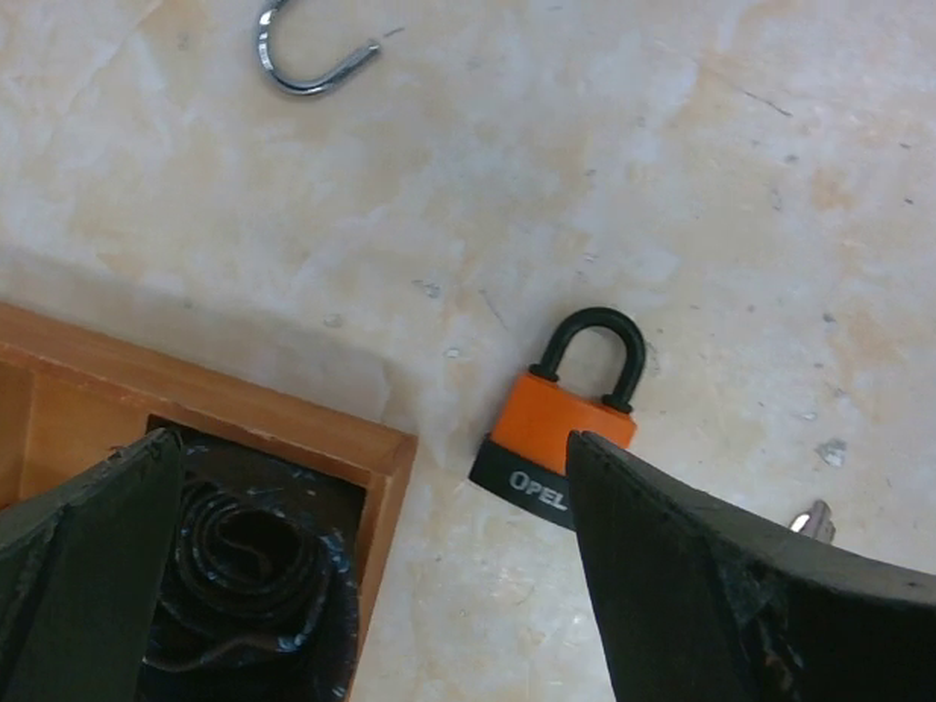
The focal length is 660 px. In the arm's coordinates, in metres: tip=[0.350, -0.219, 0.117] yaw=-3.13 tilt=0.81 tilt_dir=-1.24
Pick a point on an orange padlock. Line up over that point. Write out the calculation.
Orange padlock: at (516, 470)
Where the gripper would land: (458, 387)
Offset right in the image ≈ 0.025 m
Offset up in the image ≈ -0.024 m
Image right, in the arm's axes = (cos(yaw), sin(yaw)) = (cos(-3.13), sin(-3.13)) = (-1.000, -0.012)
Image up, in the arm's axes = (-sin(yaw), cos(yaw)) = (0.012, -1.000)
Move = offset right · image right + offset up · image up = 0.025 · (-1.000, -0.012) + (-0.024) · (0.012, -1.000) = (-0.025, 0.024) m
Goal = tip + move = (0.350, -0.219) + (-0.025, 0.024) = (0.325, -0.195) m
Distance to move = √((-0.025)² + 0.024²) = 0.035 m
Already lined up (within 0.02 m)? 0.035 ≥ 0.02, so no
